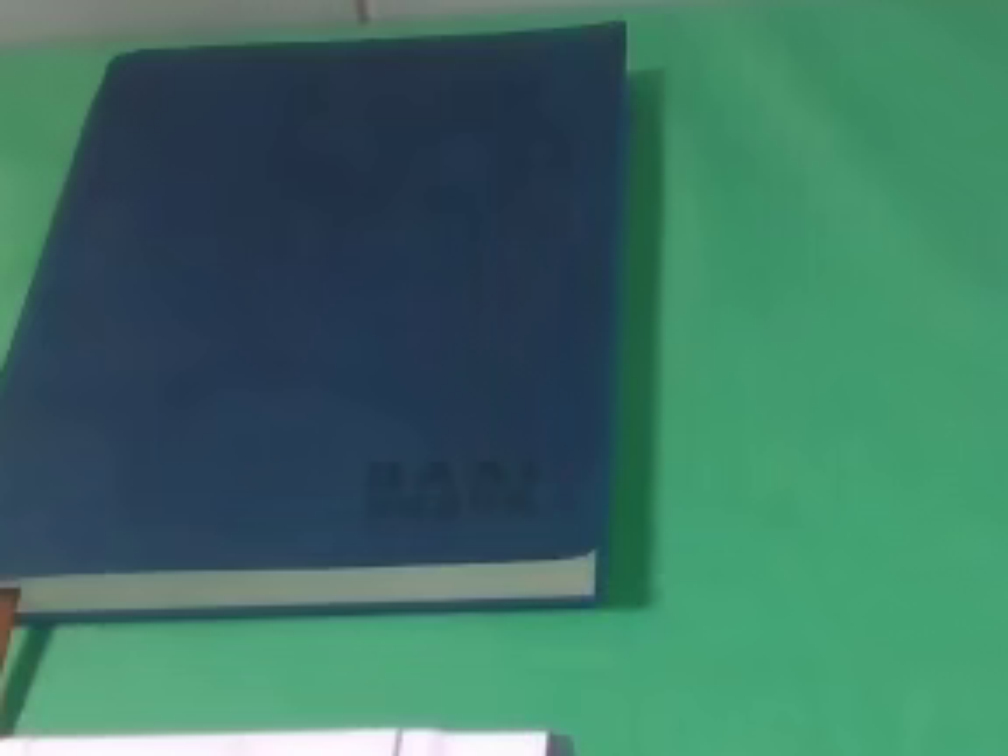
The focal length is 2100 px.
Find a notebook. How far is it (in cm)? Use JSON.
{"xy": [302, 383], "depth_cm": 52.9}
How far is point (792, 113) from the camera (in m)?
0.622
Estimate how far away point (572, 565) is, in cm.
48.2
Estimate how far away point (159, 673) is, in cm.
48.9
